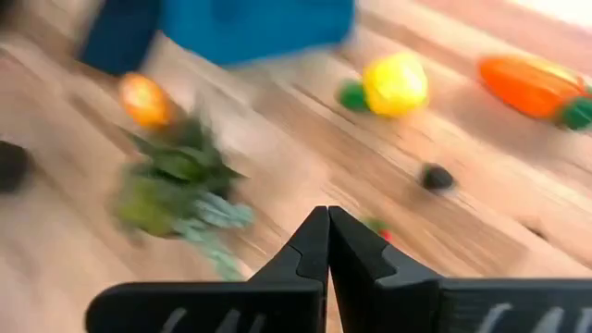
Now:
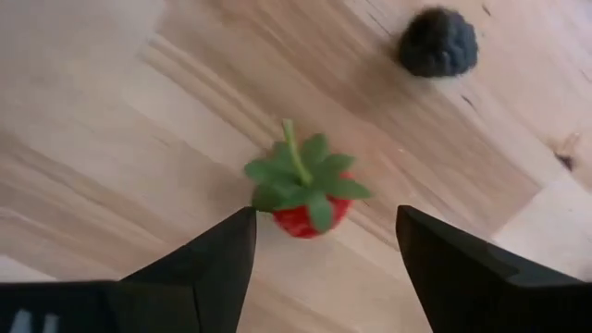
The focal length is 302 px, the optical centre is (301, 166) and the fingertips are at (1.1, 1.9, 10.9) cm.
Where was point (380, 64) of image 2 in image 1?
[415, 187]
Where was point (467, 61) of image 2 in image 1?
[446, 181]
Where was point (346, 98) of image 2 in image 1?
[402, 201]
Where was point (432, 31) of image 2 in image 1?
[430, 172]
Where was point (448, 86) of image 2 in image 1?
[447, 193]
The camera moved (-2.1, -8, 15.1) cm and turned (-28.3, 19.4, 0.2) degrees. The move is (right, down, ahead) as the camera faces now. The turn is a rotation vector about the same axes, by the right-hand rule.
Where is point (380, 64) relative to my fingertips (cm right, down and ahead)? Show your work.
Match in image 1: (415, 187)
Lens distortion: small
Corrected for the turn = (415, 187) rotated by (28.3, -19.4, -0.2) degrees = (311, 32)
Parallax in x = 311 − 380 = -69 px
Pixels from centre = 311 − 301 = 10 px
Depth = (focal length × move right − pixels from centre × move ahead) ÷ parallax = (302 × (-2.1) − 10 × 15.1) ÷ (-69) = (-634.2 − 151) ÷ (-69) = -785.2 ÷ (-69) = 11.4 cm
Right of the camera = (x − centre x) × depth ÷ focal length = (380 − 301) × 11.4 ÷ 302 = 3.0 cm
Down from the camera = (y − centre y) × depth ÷ focal length = (64 − 166) × 11.4 ÷ 302 = -3.9 cm
Offset = (right, down, depth) − fingertips = (3.0, -3.9, 11.4) − (1.1, 1.9, 10.9) = (1.9, -5.8, 0.5) cm
Between the fingers? no
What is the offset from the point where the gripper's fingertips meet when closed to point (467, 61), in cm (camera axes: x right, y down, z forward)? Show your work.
Match in image 1: (446, 181)
Lens distortion: small
Corrected for the turn = (446, 181) rotated by (28.3, -19.4, -0.2) degrees = (340, 27)
Parallax in x = 340 − 467 = -127 px
Pixels from centre = 340 − 301 = 39 px
Depth = (focal length × move right − pixels from centre × move ahead) ÷ parallax = (302 × (-2.1) − 39 × 15.1) ÷ (-127) = (-634.2 − 588.9) ÷ (-127) = -1223.1 ÷ (-127) = 9.6 cm
Right of the camera = (x − centre x) × depth ÷ focal length = (467 − 301) × 9.6 ÷ 302 = 5.3 cm
Down from the camera = (y − centre y) × depth ÷ focal length = (61 − 166) × 9.6 ÷ 302 = -3.3 cm
Offset = (right, down, depth) − fingertips = (5.3, -3.3, 9.6) − (1.1, 1.9, 10.9) = (4.2, -5.2, -1.3) cm
Between the fingers? no
